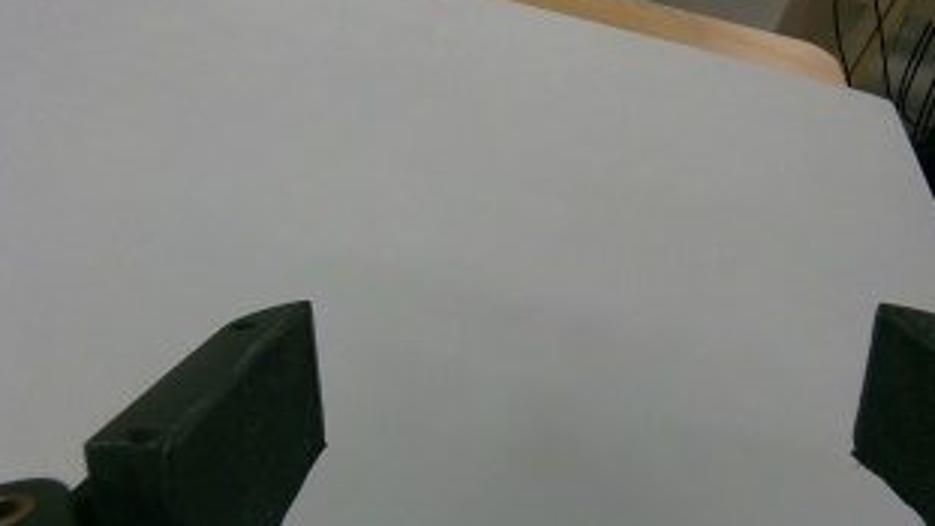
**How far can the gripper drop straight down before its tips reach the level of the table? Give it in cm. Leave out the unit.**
7.1

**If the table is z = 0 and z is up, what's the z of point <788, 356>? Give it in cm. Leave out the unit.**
0.0

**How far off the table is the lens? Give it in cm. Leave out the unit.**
15.6

